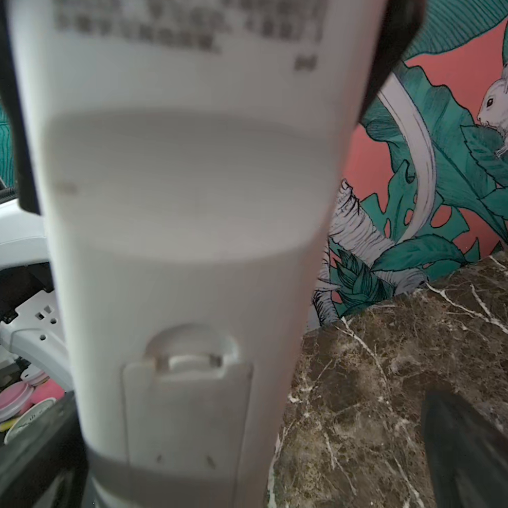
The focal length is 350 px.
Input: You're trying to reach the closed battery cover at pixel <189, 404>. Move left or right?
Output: Measured against the claw, the closed battery cover at pixel <189, 404> lies left.
